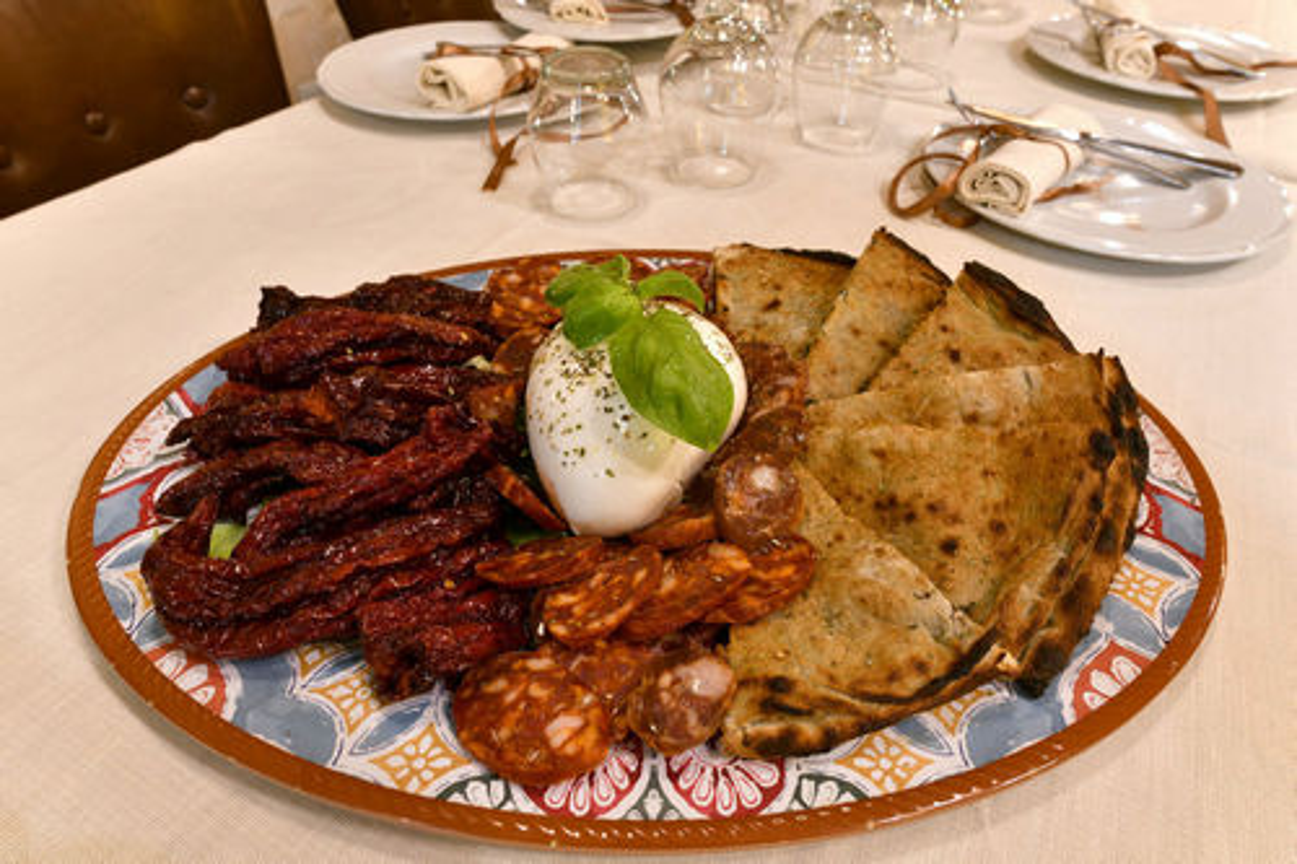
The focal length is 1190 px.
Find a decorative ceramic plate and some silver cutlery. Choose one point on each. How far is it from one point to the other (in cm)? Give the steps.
Decorative ceramic plate: at (629, 790), depth: about 43.0 cm
Silver cutlery: at (1108, 146), depth: about 87.5 cm
Offset in the image plane: about 48.5 cm
Depth offset = 87.5 - 43.0 = 44.5 cm
Distance = sqrt(offset in the image plane^2 + depth offset^2) = sqrt(48.5^2 + 44.5^2) = 65.8 cm
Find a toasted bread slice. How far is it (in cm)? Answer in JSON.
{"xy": [846, 644], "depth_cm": 46.6}
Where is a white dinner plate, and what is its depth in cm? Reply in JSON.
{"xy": [1155, 206], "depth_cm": 83.1}
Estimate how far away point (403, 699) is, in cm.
45.9
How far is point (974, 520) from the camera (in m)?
0.498
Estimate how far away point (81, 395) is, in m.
0.650
